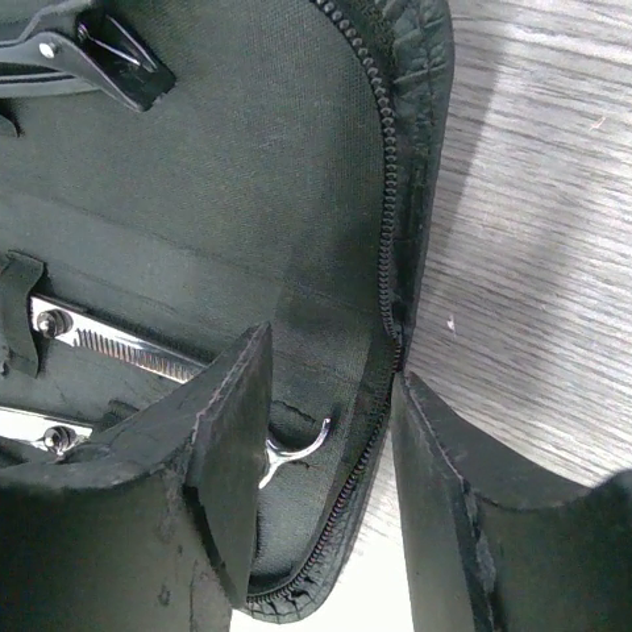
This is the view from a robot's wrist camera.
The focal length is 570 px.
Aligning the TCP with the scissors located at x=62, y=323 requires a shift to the left.
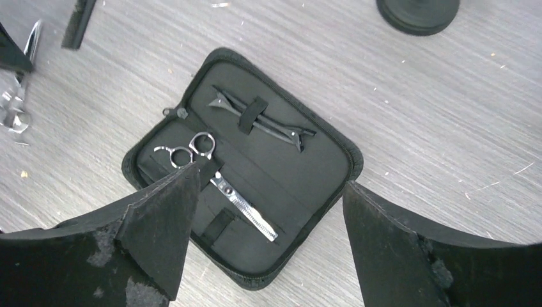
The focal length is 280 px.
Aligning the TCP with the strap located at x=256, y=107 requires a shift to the left.
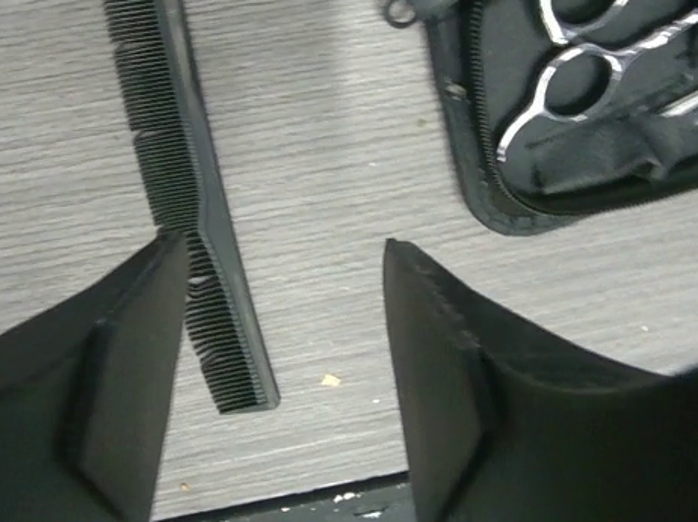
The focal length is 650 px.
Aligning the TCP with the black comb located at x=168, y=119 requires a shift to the left.
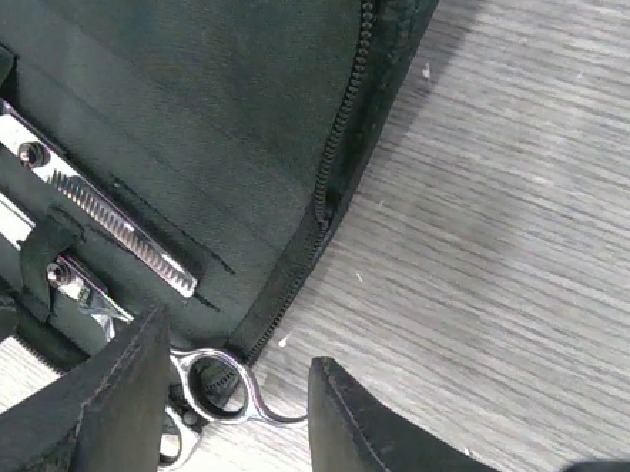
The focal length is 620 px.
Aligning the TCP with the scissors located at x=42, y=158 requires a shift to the left.
